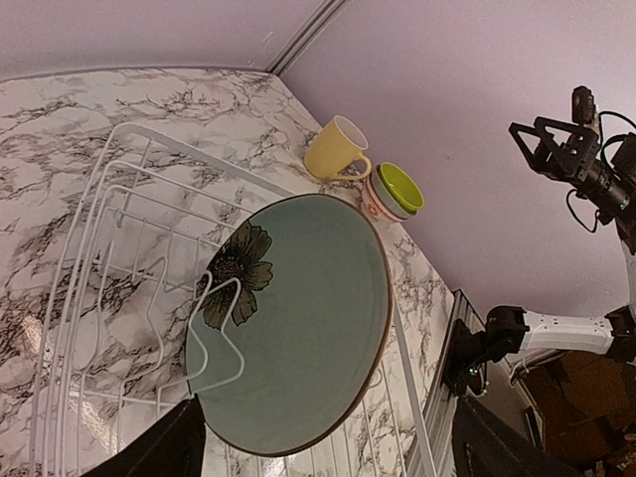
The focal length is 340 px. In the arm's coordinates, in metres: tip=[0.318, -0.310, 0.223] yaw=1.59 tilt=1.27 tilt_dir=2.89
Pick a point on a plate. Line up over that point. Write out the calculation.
Plate: pixel (310, 320)
Going straight down, the gripper lands at: (156, 448)
Error right in the picture ≈ 0.048 m
Error up in the picture ≈ 0.084 m
Picture right, in the arm's axes = (cos(yaw), sin(yaw)) = (cos(1.59), sin(1.59)) = (-0.019, 1.000)
Picture up, in the arm's axes = (-sin(yaw), cos(yaw)) = (-1.000, -0.019)
Move = error right · picture right + error up · picture up = 0.048 · (-0.019, 1.000) + 0.084 · (-1.000, -0.019) = (-0.085, 0.046) m
Goal = tip + move = (0.318, -0.310) + (-0.085, 0.046) = (0.233, -0.264) m
Length of the move = √((-0.085)² + 0.046²) = 0.097 m
Lined up before the move (within 0.02 m)? 0.097 ≥ 0.02, so no
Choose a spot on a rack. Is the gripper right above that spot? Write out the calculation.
Rack: pixel (144, 229)
Going straight down, the gripper lands at: (156, 448)
Error right in the picture ≈ -0.068 m
Error up in the picture ≈ 0.204 m
Picture right, in the arm's axes = (cos(yaw), sin(yaw)) = (cos(1.59), sin(1.59)) = (-0.019, 1.000)
Picture up, in the arm's axes = (-sin(yaw), cos(yaw)) = (-1.000, -0.019)
Move = error right · picture right + error up · picture up = -0.068 · (-0.019, 1.000) + 0.204 · (-1.000, -0.019) = (-0.203, -0.072) m
Goal = tip + move = (0.318, -0.310) + (-0.203, -0.072) = (0.115, -0.382) m
Length of the move = √((-0.203)² + (-0.072)²) = 0.215 m
Lined up (within 0.02 m)? 0.215 ≥ 0.02, so no
